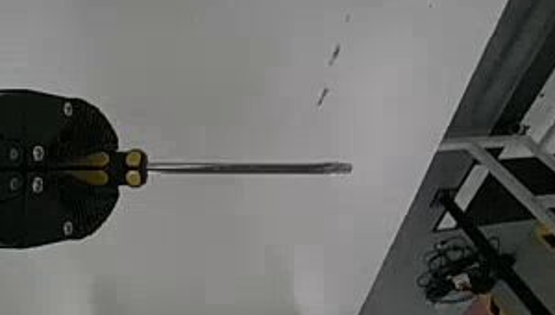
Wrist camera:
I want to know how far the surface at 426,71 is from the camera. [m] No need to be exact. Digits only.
0.35
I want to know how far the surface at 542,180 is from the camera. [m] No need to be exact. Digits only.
1.95
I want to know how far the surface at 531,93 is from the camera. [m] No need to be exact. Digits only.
1.56
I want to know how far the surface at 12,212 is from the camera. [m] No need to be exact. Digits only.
0.12
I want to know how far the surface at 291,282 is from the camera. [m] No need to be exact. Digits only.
0.51
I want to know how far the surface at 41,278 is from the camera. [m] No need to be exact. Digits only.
0.38
